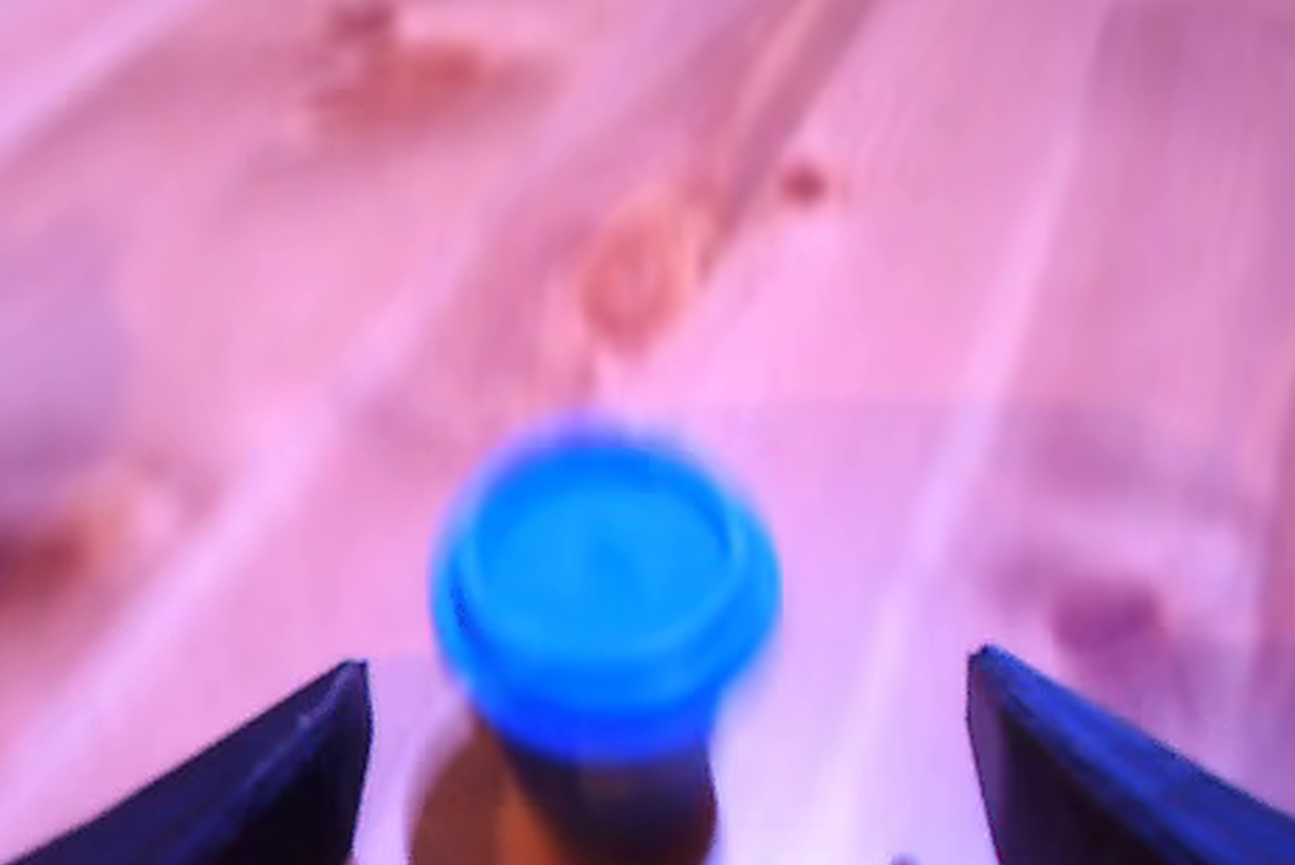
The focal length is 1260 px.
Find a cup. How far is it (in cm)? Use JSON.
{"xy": [608, 578], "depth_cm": 12.8}
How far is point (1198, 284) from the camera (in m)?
0.218
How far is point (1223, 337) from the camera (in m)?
0.209
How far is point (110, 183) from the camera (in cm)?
23.9
